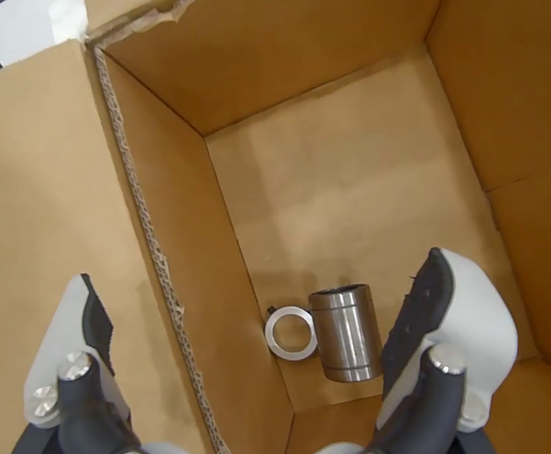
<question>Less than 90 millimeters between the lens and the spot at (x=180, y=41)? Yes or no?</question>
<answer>no</answer>
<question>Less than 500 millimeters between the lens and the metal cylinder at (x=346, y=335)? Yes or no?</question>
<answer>yes</answer>
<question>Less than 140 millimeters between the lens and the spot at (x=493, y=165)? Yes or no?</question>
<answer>no</answer>
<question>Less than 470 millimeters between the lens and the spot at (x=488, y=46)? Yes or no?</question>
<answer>yes</answer>
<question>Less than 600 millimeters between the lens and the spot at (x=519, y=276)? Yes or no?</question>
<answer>yes</answer>
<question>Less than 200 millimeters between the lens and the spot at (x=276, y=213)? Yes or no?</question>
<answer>no</answer>
